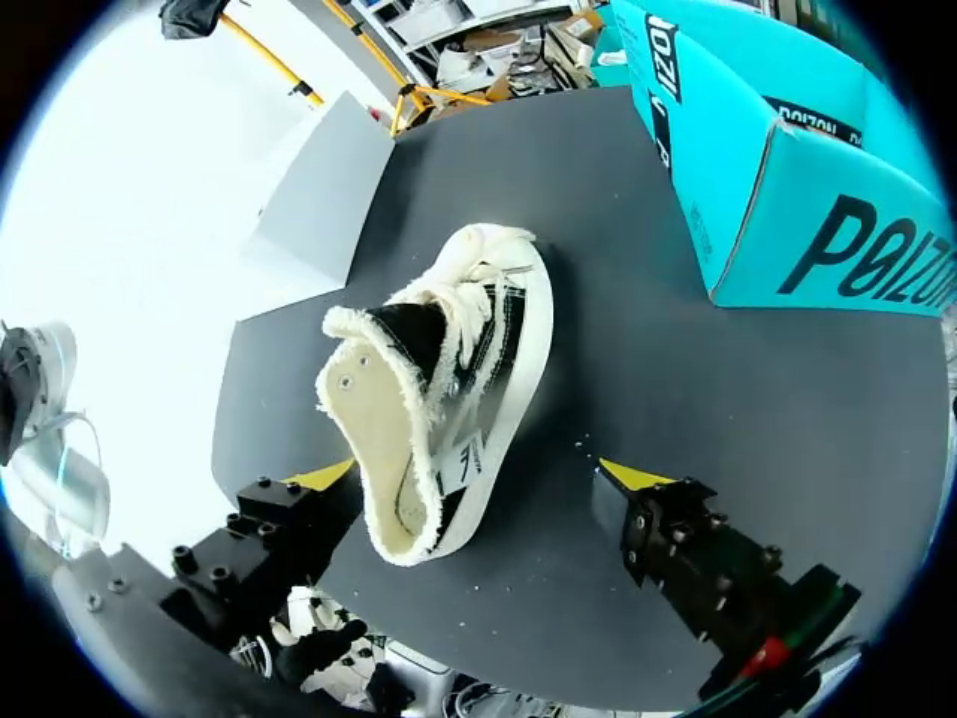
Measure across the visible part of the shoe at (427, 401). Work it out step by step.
True size ~ 14.9 cm
Opposite edges: (344, 435), (547, 354)
Size in the image = sqrt((547 - 344)**2 + (435 - 354)**2) = 219 px
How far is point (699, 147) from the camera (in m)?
0.12
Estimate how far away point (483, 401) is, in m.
0.19
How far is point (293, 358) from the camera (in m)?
0.37
